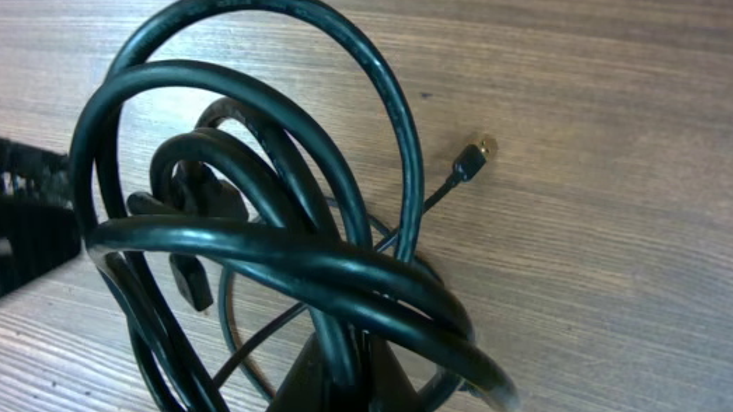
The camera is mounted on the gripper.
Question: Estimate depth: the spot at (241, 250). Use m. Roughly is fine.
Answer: 0.08 m

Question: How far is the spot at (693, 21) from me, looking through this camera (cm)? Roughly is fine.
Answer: 26 cm

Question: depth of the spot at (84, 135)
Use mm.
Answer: 104 mm

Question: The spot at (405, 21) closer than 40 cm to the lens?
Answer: yes

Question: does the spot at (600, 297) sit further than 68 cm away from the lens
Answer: no

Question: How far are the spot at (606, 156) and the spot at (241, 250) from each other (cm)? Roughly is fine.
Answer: 26 cm

